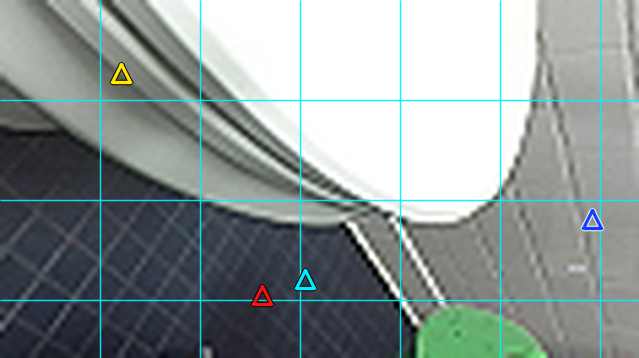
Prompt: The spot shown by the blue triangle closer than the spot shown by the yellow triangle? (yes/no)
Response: No.

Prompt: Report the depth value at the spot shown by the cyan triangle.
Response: 95.3 cm.

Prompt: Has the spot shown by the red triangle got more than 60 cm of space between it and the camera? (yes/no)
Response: Yes.

